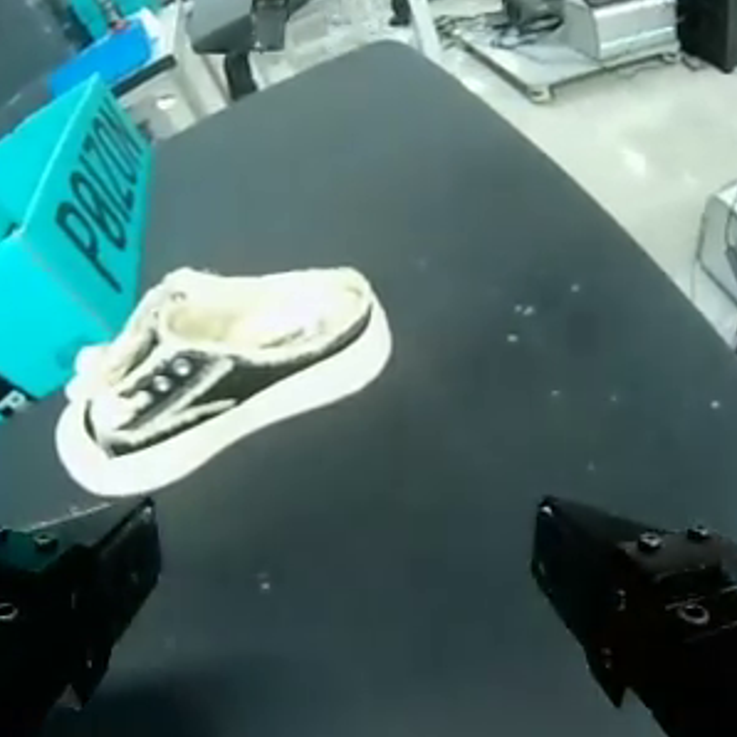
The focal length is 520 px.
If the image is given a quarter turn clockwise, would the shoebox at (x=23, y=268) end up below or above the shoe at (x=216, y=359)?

Above

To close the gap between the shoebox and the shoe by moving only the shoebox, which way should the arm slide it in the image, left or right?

Right

